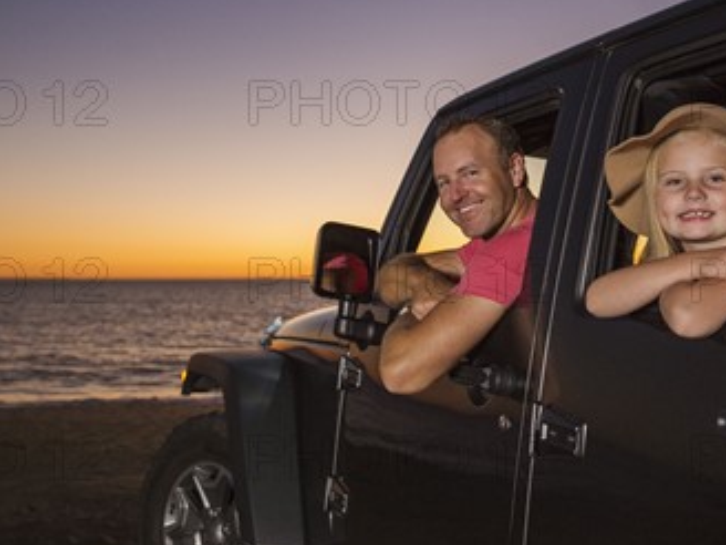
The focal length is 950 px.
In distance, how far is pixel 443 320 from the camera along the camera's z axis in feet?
7.54

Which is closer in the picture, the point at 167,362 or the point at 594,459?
the point at 594,459

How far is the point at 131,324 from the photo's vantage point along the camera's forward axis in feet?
172

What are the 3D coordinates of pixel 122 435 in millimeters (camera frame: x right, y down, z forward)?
(-3320, 2257, 13888)

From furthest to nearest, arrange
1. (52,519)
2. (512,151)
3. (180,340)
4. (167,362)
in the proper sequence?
(180,340)
(167,362)
(52,519)
(512,151)

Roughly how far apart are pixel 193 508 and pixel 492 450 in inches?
86.2

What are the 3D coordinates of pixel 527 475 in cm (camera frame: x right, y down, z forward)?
(35, 42, 200)

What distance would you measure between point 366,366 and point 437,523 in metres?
0.68

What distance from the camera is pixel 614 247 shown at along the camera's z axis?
210 centimetres

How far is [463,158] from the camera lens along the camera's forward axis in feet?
8.99

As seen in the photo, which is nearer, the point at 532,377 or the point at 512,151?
the point at 532,377

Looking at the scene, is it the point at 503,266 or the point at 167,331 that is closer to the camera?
the point at 503,266

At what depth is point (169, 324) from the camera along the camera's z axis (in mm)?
53349

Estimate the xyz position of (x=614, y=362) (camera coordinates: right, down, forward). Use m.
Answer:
(0.48, 0.17, 1.78)

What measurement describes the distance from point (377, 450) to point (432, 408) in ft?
1.47

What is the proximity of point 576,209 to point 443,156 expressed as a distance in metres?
0.80

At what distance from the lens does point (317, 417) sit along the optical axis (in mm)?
3396

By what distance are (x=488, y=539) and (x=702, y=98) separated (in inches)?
45.1

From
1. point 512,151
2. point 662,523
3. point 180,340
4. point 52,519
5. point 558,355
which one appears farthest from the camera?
point 180,340

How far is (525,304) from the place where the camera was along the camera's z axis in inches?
85.3

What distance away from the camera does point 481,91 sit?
289 centimetres

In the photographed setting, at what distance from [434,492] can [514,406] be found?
493 millimetres

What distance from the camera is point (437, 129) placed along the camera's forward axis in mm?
3227
